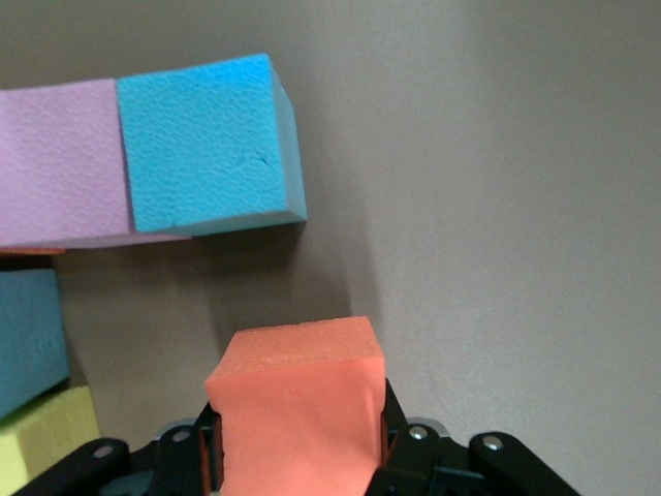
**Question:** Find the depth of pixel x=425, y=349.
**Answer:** 20.6 cm.

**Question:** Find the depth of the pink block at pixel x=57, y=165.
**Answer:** 15.0 cm.

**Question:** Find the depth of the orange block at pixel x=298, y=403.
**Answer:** 12.6 cm.

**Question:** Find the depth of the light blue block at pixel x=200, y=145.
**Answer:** 14.8 cm.

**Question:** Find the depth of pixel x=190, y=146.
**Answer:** 14.8 cm.

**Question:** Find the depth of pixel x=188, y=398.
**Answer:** 21.0 cm.

